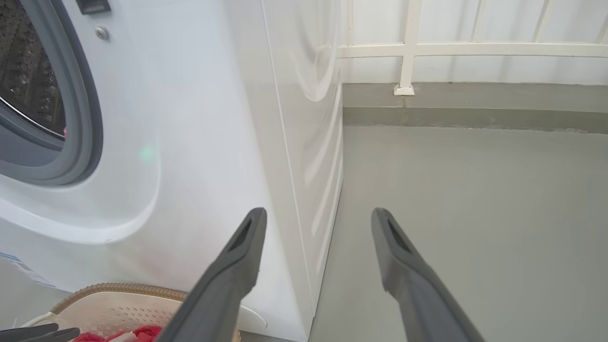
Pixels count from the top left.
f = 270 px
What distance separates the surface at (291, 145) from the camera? 9.9 inches
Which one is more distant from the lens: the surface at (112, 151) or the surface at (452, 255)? The surface at (452, 255)
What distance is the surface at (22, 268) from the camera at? 19.1 inches
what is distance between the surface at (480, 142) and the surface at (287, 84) 33.6 inches
